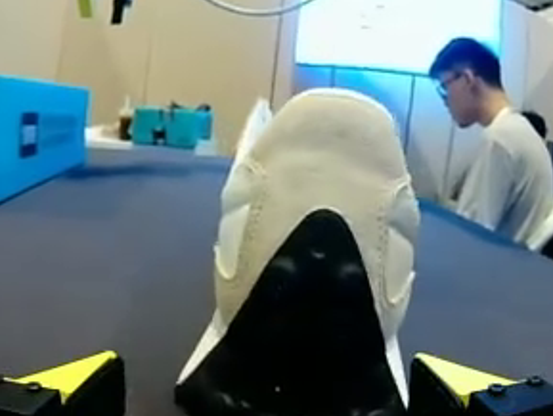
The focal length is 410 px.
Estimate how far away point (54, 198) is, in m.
0.434
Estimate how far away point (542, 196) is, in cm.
91.1
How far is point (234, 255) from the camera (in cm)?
12.9
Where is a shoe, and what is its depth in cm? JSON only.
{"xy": [295, 369], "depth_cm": 12.0}
